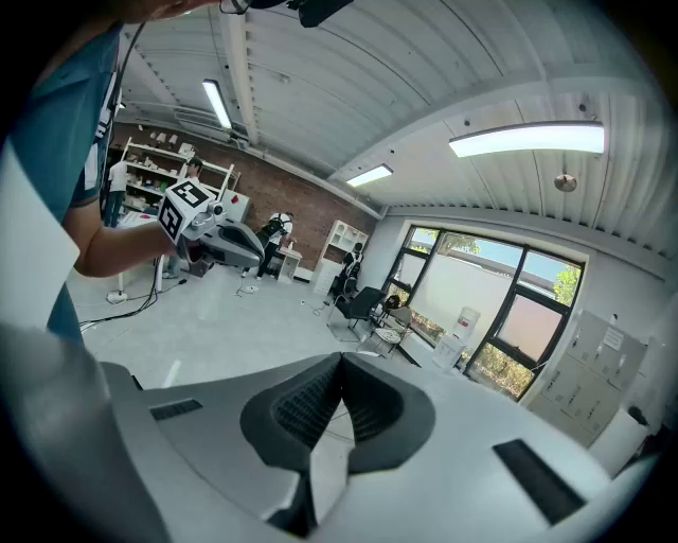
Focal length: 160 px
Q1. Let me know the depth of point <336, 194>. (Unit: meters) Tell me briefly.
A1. 4.43 metres.

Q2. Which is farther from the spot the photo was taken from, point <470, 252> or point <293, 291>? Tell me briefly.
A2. Point <293, 291>.

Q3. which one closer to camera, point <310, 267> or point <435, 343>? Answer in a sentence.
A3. I'd say point <435, 343>.

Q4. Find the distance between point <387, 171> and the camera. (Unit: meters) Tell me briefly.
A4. Close to 2.23 metres.

